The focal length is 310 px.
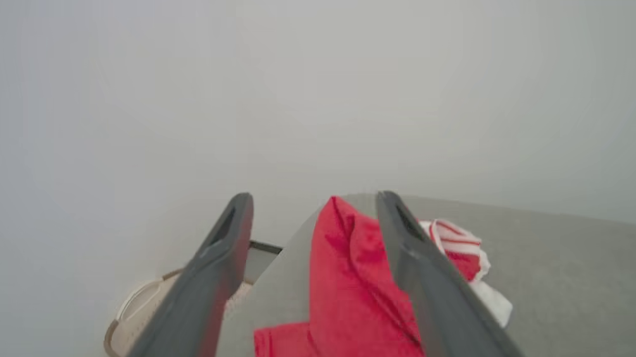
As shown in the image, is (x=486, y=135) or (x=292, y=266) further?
(x=486, y=135)

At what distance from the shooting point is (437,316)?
67 millimetres

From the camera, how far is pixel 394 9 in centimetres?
51.8

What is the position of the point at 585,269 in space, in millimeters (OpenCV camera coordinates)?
(282, 96, 327)

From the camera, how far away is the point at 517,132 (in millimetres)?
535

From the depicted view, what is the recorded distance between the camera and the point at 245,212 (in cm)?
9.7

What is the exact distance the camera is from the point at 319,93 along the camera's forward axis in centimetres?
63.9

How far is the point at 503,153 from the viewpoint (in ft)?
1.833

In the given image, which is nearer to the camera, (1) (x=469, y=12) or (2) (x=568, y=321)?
(2) (x=568, y=321)

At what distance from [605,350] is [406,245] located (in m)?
0.294

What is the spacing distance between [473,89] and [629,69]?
217 mm

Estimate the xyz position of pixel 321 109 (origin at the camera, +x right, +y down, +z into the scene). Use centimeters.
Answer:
(0.6, -14.7, 65.5)

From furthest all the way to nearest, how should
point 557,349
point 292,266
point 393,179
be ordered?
point 393,179 > point 292,266 > point 557,349

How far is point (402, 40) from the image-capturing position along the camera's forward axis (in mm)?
537

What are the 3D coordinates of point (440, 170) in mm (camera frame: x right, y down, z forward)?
(242, -16, 618)

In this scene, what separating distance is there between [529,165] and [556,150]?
1.93 inches

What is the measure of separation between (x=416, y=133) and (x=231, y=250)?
22.56 inches

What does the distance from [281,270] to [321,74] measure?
407mm

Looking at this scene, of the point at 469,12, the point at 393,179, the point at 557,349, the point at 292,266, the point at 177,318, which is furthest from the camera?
the point at 393,179

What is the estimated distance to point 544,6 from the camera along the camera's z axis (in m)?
0.442

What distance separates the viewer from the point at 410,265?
80 mm

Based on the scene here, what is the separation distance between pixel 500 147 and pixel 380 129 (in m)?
0.219

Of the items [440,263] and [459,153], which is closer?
[440,263]
